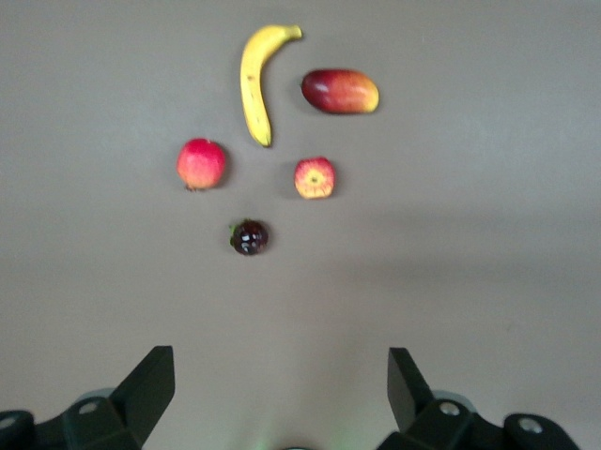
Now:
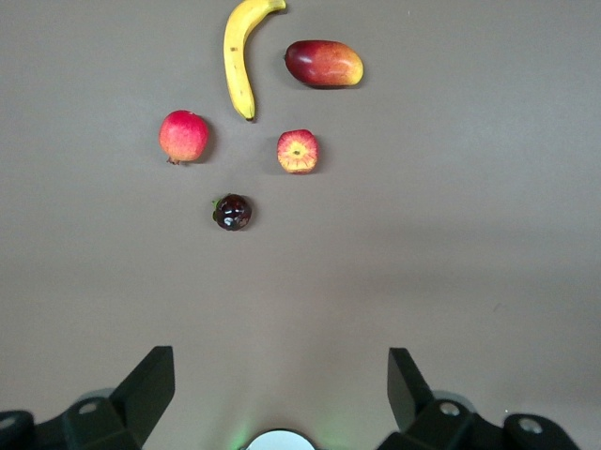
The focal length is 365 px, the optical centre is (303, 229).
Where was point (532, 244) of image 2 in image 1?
[545, 265]
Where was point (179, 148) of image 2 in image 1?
[197, 176]
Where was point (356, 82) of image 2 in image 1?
[372, 109]
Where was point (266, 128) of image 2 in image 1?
[282, 154]
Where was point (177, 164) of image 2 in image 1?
[195, 191]
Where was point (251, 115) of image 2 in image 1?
[267, 142]
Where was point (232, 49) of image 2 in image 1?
[249, 77]
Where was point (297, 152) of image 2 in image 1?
[314, 179]
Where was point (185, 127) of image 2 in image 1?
[203, 156]
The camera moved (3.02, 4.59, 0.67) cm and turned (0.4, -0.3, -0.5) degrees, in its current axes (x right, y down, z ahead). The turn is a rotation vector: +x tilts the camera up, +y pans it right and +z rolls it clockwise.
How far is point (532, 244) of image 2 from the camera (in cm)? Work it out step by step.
Same point in image 1: (545, 265)
Lens distortion: small
Corrected for the turn = (545, 265) rotated by (-0.4, 0.3, 0.5) degrees = (548, 270)
Shift in y = 270 - 244 = 26 px
Pixels from centre = 270 - 229 = 41 px
Depth = (focal length * move down - pixels from centre * move ahead) / shift = (365 * 4.59 - 41 * 0.67) / 26 = (1675.35 - 27.47) / 26 = 1647.88 / 26 = 63.4 cm
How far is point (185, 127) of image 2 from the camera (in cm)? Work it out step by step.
Same point in image 1: (203, 156)
Lens distortion: small
Corrected for the turn = (203, 156) rotated by (-0.4, 0.3, 0.5) degrees = (206, 158)
Shift in y = 158 - 127 = 31 px
Pixels from centre = 158 - 229 = -71 px
Depth = (focal length * move down - pixels from centre * move ahead) / shift = (365 * 4.59 - (-71) * 0.67) / 31 = (1675.35 - (-47.57)) / 31 = 1722.92 / 31 = 55.6 cm
